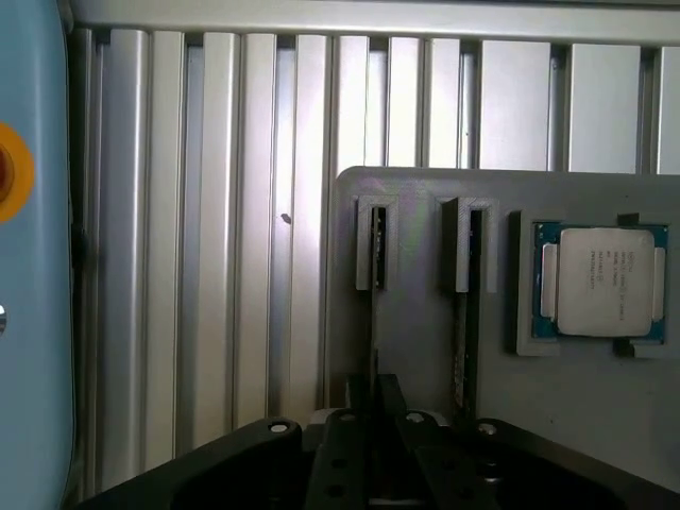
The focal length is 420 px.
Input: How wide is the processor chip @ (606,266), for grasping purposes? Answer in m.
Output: 0.04 m
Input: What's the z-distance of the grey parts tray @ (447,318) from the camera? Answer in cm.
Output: 17 cm
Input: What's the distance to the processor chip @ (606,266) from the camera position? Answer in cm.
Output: 16 cm
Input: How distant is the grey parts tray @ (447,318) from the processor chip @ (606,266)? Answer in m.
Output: 0.06 m
